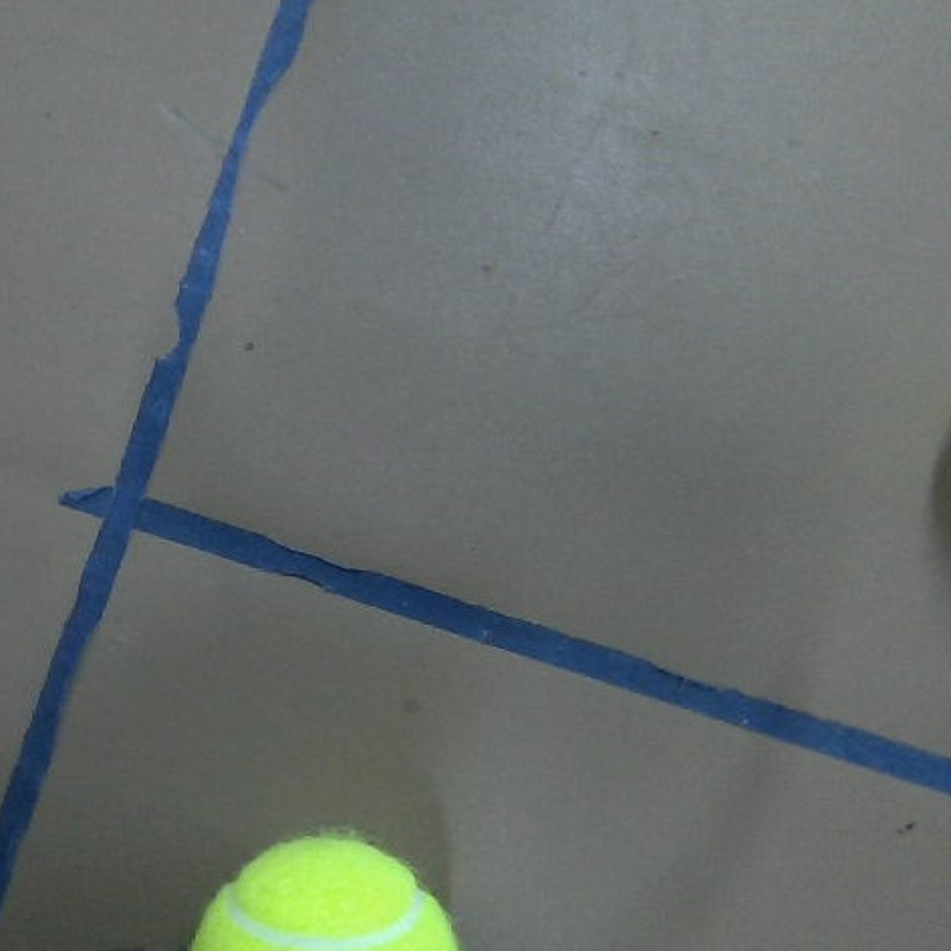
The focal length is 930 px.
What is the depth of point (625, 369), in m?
0.277
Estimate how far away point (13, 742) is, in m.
0.277
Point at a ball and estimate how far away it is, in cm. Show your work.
Position in the image: (315, 891)
Opposite edges: (218, 893), (428, 893)
Apparent size = 428 - 218 = 210 px
True size ~ 5.4 cm
Distance from the camera = focal length * true size / apparent size = 930 * 5.4 / 210 = 23.9 cm
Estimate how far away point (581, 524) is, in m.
0.275
